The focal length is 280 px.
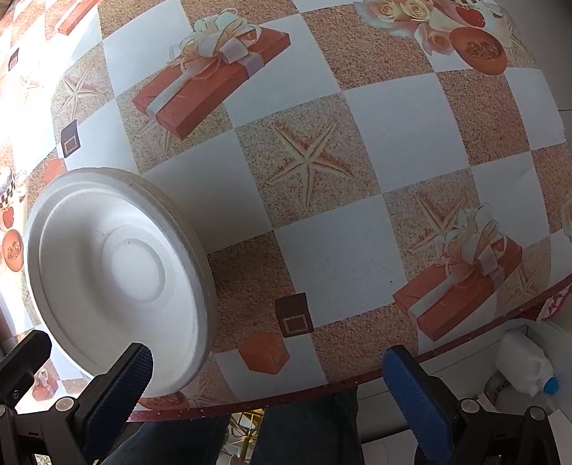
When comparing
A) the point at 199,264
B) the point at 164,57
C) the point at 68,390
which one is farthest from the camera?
the point at 68,390

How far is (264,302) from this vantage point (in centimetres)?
18.3

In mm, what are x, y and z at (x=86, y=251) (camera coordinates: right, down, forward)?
(-145, 10, 166)

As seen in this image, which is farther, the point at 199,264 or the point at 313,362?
the point at 313,362

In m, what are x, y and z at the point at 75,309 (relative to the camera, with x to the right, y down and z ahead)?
(-0.156, 0.052, 0.158)

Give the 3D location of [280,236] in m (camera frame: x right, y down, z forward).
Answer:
(-0.003, 0.003, 0.177)

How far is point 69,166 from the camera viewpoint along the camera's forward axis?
17.5 cm

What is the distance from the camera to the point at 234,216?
6.98 inches

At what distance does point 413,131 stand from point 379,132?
2.4 cm

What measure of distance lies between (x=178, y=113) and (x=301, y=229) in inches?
4.52

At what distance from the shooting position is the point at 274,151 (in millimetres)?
170

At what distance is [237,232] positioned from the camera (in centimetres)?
17.8

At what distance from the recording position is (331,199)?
173 millimetres

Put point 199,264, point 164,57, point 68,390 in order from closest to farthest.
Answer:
point 199,264 < point 164,57 < point 68,390

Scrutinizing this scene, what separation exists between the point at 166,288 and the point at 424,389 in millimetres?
166

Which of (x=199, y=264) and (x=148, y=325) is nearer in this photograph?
(x=199, y=264)

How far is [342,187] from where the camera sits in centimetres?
17.1

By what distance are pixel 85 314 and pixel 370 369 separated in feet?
0.728

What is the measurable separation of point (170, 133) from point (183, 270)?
10.5 centimetres

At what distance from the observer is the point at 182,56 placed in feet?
0.528

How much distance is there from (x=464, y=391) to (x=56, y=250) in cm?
128.1

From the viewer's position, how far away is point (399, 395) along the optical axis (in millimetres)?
90

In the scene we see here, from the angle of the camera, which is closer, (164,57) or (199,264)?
(199,264)
